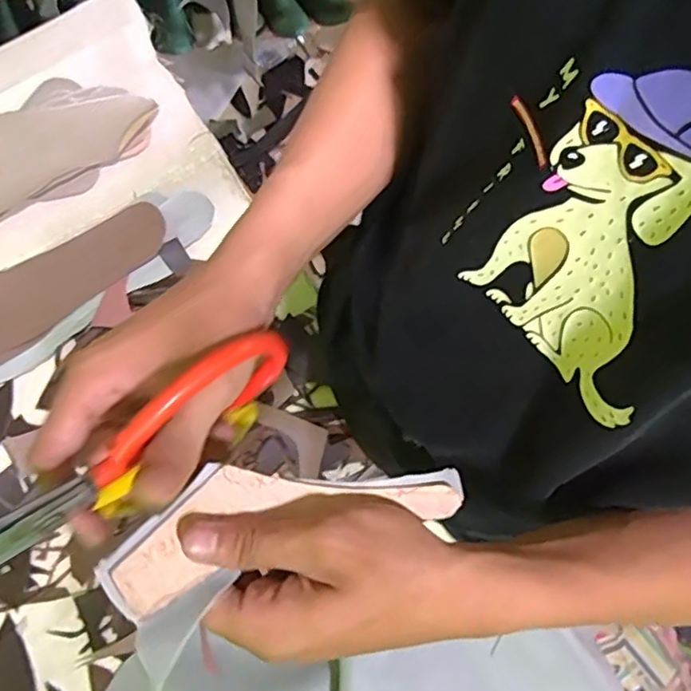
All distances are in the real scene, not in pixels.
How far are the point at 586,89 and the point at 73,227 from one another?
2.010 feet

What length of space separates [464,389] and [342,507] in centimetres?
11.5

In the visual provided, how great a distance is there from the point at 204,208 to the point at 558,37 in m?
0.536

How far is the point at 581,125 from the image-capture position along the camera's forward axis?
0.222 meters

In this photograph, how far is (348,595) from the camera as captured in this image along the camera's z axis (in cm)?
25.5

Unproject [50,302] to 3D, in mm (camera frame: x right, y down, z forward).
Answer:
(-308, -45, 658)

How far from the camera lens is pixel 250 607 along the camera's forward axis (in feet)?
0.855

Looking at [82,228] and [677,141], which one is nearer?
[677,141]

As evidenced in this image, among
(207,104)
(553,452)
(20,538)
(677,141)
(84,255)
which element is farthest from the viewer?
(207,104)

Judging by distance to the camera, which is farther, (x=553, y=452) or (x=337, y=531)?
(x=553, y=452)

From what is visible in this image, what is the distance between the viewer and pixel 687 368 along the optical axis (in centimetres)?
22.6

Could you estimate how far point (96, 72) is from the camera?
71.2 centimetres

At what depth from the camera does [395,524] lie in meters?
0.269

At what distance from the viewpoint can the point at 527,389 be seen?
0.322 meters

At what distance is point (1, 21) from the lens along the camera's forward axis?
119.3cm

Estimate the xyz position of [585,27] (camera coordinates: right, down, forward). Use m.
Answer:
(0.079, -0.105, 0.207)

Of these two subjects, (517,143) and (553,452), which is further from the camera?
(553,452)

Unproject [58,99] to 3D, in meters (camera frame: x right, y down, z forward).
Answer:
(-0.320, -0.275, 0.704)

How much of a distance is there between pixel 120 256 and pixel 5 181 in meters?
0.151

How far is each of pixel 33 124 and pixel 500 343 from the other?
2.030ft

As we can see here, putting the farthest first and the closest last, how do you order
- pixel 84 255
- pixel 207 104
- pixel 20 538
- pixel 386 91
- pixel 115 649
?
1. pixel 207 104
2. pixel 84 255
3. pixel 115 649
4. pixel 386 91
5. pixel 20 538

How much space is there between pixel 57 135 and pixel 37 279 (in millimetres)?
167

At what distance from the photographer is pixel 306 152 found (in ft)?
1.129
